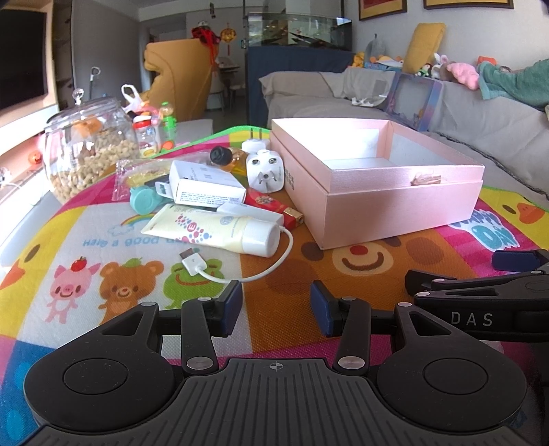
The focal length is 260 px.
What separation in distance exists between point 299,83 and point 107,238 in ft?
6.655

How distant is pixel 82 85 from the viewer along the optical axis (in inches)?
83.30

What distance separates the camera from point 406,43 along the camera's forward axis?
1265 millimetres

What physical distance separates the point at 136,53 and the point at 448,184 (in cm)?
532.8

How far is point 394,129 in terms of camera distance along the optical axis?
354 millimetres

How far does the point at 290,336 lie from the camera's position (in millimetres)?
143

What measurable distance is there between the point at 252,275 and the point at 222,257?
0.032 meters

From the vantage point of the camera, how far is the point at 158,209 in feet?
0.865

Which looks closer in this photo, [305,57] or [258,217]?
[258,217]

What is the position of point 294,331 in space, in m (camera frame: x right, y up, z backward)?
(0.012, -0.064, -0.146)

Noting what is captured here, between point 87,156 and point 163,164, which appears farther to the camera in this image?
point 87,156

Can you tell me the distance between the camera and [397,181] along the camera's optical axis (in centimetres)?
18.8

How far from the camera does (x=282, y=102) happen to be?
1613mm

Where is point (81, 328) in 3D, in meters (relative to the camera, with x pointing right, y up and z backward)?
(-0.136, -0.072, -0.132)

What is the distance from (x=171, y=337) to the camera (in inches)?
5.31

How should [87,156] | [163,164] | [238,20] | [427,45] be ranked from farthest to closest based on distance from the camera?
[238,20] > [427,45] > [87,156] > [163,164]

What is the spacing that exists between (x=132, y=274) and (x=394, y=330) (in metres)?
0.186

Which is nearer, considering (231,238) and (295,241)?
(231,238)

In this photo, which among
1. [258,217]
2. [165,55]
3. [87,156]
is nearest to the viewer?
[258,217]

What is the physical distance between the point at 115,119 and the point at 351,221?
60.8 centimetres

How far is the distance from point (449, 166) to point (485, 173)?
574 mm

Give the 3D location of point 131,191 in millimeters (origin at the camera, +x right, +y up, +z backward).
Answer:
(-163, 39, -258)

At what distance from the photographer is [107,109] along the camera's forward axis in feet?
1.567
